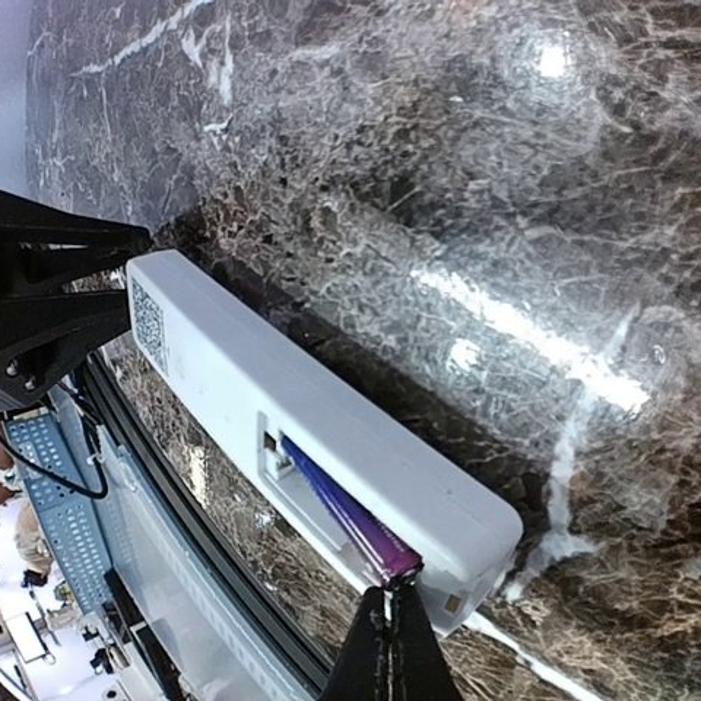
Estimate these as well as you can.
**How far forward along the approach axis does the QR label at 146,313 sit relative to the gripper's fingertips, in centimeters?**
That'd be 7.8 centimeters.

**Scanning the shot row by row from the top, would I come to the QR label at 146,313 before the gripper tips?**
Yes.

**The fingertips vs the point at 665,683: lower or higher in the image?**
The fingertips are higher in the image.

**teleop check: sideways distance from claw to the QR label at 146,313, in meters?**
Approximately 0.079 meters to the left.

